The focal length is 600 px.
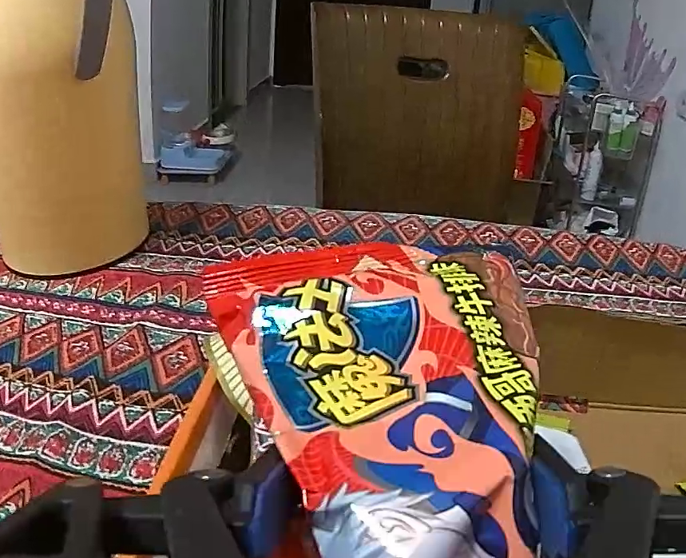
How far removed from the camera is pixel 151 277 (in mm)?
448

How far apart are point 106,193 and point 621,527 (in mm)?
444

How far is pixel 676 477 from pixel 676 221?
5.144 feet

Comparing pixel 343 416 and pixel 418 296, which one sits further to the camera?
pixel 418 296

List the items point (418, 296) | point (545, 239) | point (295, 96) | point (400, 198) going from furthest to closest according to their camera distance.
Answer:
point (295, 96), point (400, 198), point (545, 239), point (418, 296)

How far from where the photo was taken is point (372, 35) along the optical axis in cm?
97.4

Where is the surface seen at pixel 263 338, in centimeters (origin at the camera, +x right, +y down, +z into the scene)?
(-2.1, 1.5, 15.5)

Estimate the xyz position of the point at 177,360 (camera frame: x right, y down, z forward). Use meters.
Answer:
(-0.103, 0.049, 0.360)

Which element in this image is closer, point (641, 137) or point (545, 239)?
point (545, 239)

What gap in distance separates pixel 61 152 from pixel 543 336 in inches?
14.06

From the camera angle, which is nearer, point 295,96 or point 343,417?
point 343,417

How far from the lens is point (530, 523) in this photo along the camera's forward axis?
11.7 cm

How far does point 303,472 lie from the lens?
0.123m

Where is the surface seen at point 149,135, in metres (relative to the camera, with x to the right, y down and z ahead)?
(-0.897, -0.656, 2.597)

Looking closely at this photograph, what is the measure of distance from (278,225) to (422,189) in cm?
58.9

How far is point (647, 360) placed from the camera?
30.9 cm

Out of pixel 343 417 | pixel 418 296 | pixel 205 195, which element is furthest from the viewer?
pixel 205 195

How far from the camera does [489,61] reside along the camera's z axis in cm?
100.7

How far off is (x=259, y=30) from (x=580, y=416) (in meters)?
4.297

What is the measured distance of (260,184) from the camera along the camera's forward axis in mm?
2694

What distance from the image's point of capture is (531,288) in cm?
46.1

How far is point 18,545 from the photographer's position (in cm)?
7.8

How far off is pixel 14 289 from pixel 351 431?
15.62 inches
